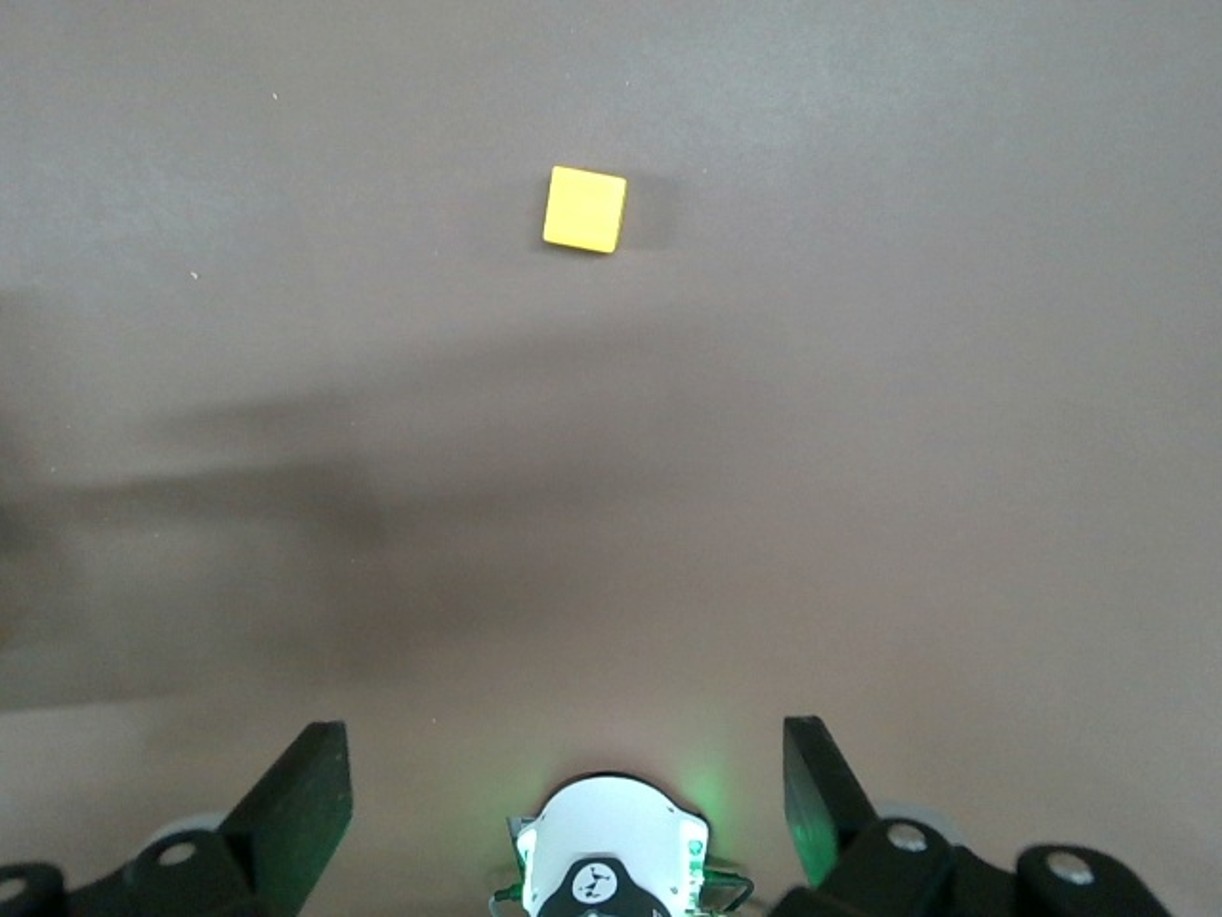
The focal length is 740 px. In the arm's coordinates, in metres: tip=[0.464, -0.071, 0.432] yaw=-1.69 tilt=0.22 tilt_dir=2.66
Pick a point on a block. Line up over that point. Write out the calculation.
Block: at (583, 218)
Spot straight below the gripper: (640, 358)
Offset right in the image ≈ -0.037 m
Offset up in the image ≈ 0.105 m
Image right, in the arm's axes = (cos(yaw), sin(yaw)) = (cos(-1.69), sin(-1.69)) = (-0.119, -0.993)
Image up, in the arm's axes = (-sin(yaw), cos(yaw)) = (0.993, -0.119)
Move = offset right × image right + offset up × image up = -0.037 × (-0.119, -0.993) + 0.105 × (0.993, -0.119) = (0.109, 0.024) m
Target = tip + move = (0.464, -0.071) + (0.109, 0.024) = (0.573, -0.047) m
Distance to move = √(0.109² + 0.024²) = 0.112 m
Lined up before the move (within 0.02 m)? 0.112 ≥ 0.02, so no
